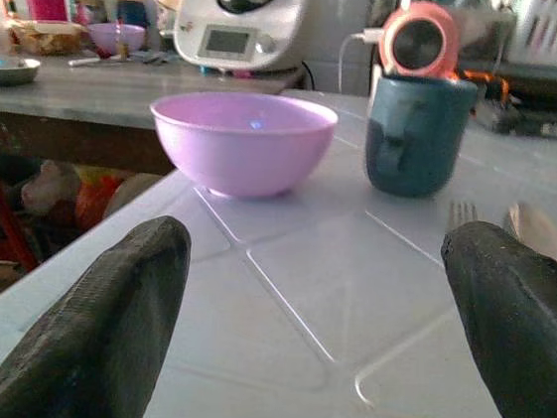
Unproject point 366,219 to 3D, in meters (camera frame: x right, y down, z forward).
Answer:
(0.063, 0.008, 0.286)

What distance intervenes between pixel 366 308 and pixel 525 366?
13.6 cm

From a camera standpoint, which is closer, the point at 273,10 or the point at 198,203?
the point at 198,203

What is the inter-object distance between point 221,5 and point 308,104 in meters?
0.667

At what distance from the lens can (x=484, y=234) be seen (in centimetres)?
8.8

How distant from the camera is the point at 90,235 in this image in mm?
247

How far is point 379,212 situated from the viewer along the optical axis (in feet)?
0.977

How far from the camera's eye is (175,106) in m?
0.327

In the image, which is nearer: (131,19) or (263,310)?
(263,310)

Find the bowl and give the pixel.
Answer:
[243,129]

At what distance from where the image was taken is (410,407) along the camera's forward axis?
15.1 centimetres

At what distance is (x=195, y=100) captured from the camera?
0.344 m

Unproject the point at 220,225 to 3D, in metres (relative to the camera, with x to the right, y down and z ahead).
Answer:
(-0.037, 0.011, 0.264)

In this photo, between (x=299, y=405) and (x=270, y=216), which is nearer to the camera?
(x=299, y=405)

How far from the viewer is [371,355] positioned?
0.173m

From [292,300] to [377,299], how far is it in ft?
0.146

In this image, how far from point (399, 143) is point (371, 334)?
16.4 centimetres

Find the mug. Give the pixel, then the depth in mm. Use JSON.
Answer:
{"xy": [420, 132], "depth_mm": 294}

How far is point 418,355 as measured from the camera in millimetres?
175
